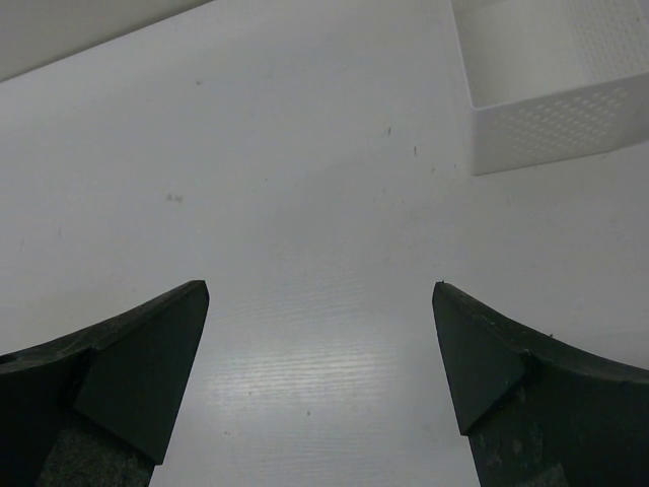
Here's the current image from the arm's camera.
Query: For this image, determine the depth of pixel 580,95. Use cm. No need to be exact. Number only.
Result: 27
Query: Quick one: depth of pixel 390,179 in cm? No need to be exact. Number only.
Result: 39
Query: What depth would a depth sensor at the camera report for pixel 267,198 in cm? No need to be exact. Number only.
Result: 43
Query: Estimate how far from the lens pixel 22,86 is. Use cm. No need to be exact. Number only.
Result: 65
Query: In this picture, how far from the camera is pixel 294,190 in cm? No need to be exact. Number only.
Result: 42
